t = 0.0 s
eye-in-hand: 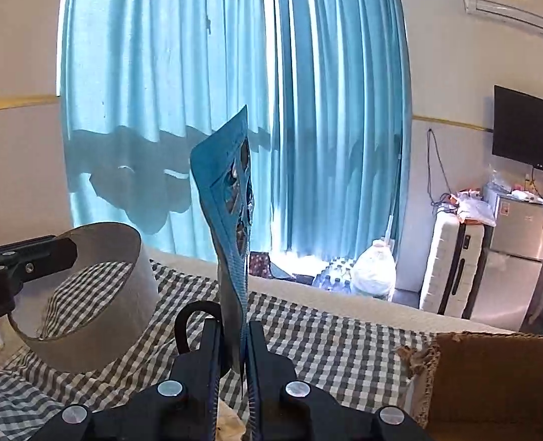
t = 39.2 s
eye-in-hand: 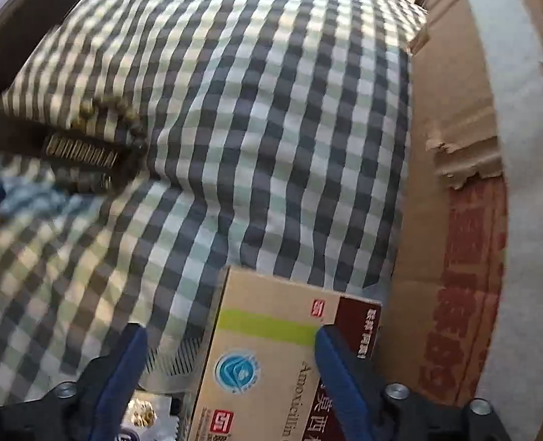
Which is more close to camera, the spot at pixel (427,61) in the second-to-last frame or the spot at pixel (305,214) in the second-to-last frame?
The nearer one is the spot at pixel (427,61) in the second-to-last frame.
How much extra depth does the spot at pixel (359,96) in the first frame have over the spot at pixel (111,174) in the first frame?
918 millimeters.
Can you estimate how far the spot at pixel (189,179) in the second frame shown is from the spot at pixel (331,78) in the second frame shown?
Around 106 millimeters, point to point.
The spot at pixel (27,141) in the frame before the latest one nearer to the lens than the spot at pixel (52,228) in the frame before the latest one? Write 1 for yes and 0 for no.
1
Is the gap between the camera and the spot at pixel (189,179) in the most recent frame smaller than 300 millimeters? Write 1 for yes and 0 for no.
1
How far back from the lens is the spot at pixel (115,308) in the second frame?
Approximately 140 millimeters.
